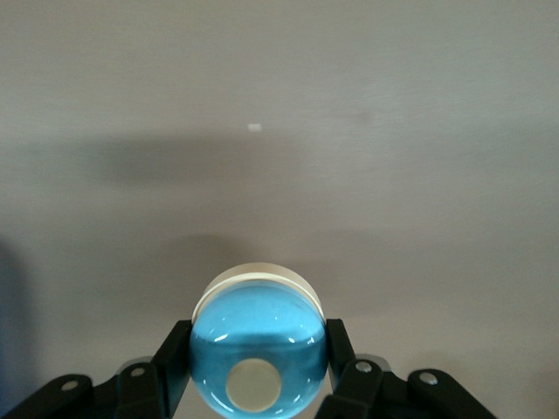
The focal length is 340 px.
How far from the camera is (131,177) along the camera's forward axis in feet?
0.72

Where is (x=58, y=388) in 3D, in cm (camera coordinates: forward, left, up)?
(10.1, 6.7, -5.4)

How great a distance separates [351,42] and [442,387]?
19.0 cm

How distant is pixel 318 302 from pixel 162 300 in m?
0.14

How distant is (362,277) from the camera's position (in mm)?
239

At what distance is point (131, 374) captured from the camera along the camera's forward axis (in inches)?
4.31

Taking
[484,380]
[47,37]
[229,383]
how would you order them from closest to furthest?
[229,383]
[47,37]
[484,380]

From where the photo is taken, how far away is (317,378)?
127 mm

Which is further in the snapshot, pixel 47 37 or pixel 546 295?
pixel 546 295

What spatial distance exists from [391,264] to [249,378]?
0.15m

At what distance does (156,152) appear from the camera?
217 millimetres

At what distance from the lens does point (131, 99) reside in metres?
0.21

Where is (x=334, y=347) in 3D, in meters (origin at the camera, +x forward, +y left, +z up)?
(0.128, -0.020, -0.052)

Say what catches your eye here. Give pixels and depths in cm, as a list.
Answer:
- bell (258, 358): 11.8 cm

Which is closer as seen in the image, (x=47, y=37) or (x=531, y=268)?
(x=47, y=37)

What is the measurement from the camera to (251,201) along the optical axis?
8.87 inches

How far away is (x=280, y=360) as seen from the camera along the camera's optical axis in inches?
4.69

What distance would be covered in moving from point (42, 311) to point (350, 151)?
24.1 cm
